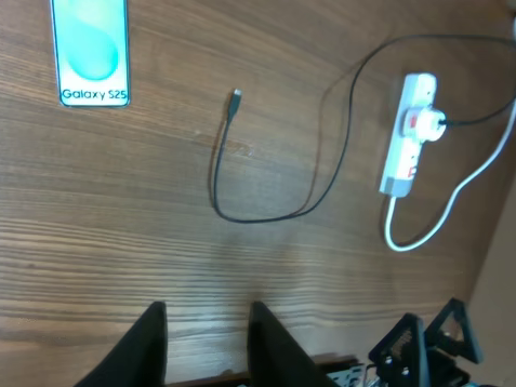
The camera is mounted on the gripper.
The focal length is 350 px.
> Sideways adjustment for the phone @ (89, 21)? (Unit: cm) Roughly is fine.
left by 12 centimeters
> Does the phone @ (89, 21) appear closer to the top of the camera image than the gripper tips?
yes
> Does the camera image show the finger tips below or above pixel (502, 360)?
above
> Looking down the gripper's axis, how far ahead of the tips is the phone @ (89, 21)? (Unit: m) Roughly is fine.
0.31 meters
